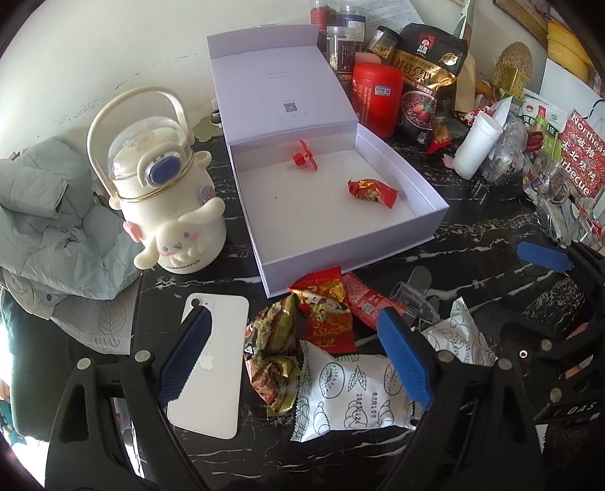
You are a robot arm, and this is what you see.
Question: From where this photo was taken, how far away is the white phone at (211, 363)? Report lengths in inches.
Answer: 7.3

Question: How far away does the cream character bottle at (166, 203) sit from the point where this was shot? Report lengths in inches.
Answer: 6.6

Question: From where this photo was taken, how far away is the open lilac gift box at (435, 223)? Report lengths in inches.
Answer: 9.6

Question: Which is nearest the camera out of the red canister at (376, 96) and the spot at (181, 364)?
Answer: spot at (181, 364)

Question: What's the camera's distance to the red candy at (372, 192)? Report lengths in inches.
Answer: 11.5

